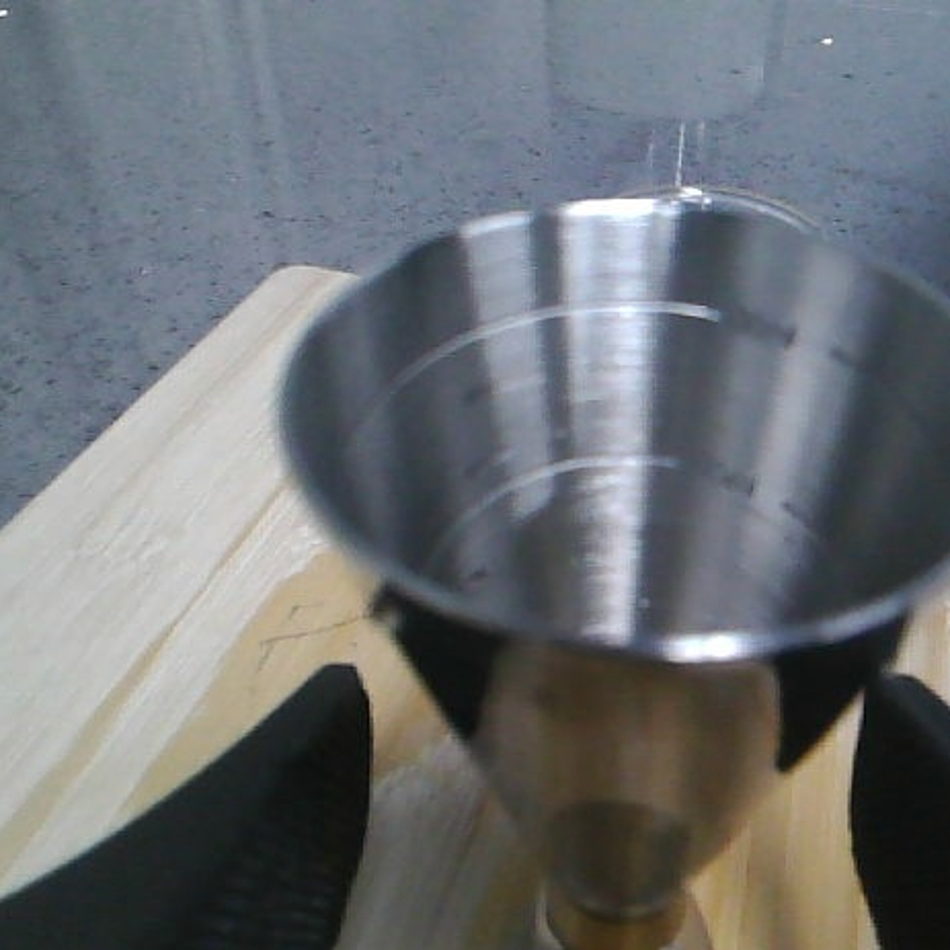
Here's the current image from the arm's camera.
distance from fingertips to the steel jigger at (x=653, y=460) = 4 centimeters
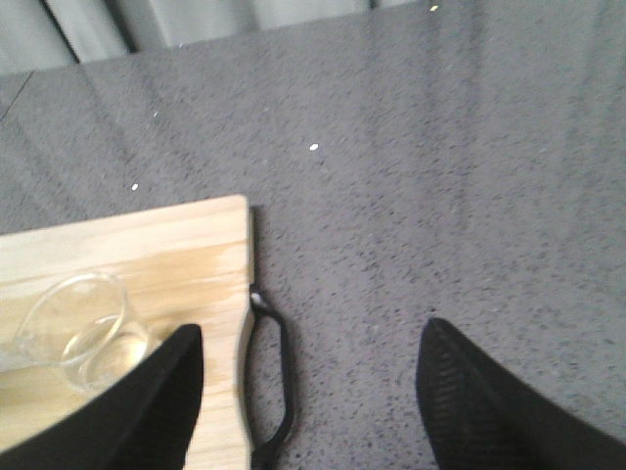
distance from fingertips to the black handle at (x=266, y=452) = 13 centimeters
